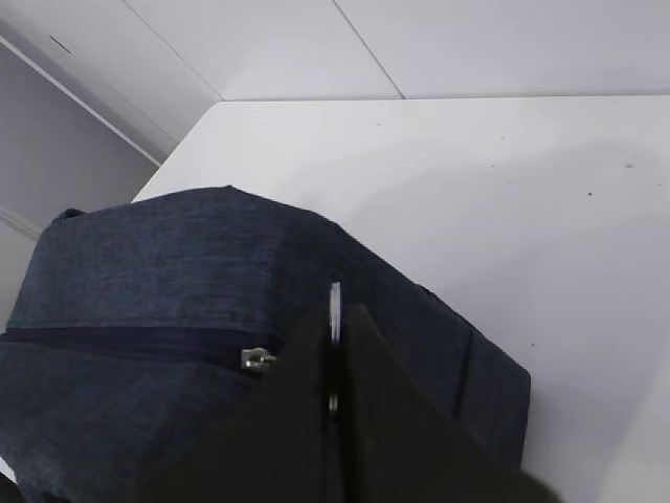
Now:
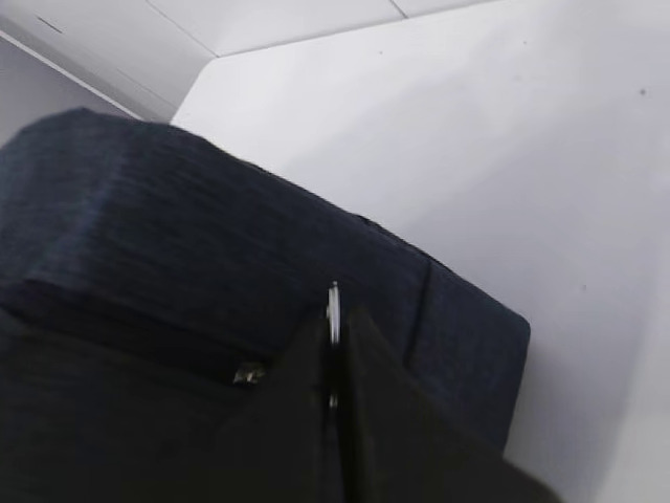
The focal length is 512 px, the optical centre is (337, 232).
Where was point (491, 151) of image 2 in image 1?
[468, 226]
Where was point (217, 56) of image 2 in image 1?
[223, 99]
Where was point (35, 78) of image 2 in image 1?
[37, 93]
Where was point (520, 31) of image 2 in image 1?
[500, 129]
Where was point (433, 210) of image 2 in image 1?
[416, 269]
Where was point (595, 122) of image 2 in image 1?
[553, 215]
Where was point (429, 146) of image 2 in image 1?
[416, 214]
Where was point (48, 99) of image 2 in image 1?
[47, 114]
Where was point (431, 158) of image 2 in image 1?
[417, 225]
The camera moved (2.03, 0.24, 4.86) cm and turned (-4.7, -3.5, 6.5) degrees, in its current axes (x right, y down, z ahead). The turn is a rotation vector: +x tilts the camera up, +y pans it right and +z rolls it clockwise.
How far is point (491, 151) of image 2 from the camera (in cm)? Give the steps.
Same point in image 1: (468, 226)
Lens distortion: small
Without the rotation = (468, 226) rotated by (4.7, 3.5, -6.5) degrees = (499, 166)
Parallax in y = 166 - 151 = 15 px
Pixels from centre = 166 - 232 = -66 px
Depth = (focal length * move down - pixels from centre * move ahead) / parallax = (512 * 0.24 - (-66) * 4.86) / 15 = (122.88 - (-320.76)) / 15 = 443.64 / 15 = 29.6 cm
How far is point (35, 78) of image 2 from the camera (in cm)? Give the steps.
Same point in image 1: (37, 93)
Lens distortion: small
Without the rotation = (37, 93) rotated by (4.7, 3.5, -6.5) degrees = (56, 86)
Parallax in x = 56 - 35 = 21 px
Pixels from centre = 56 - 337 = -281 px
Depth = (focal length * move right - pixels from centre * move ahead) / parallax = (512 * 2.03 - (-281) * 4.86) / 21 = (1039.36 - (-1365.66)) / 21 = 2405.02 / 21 = 114.5 cm
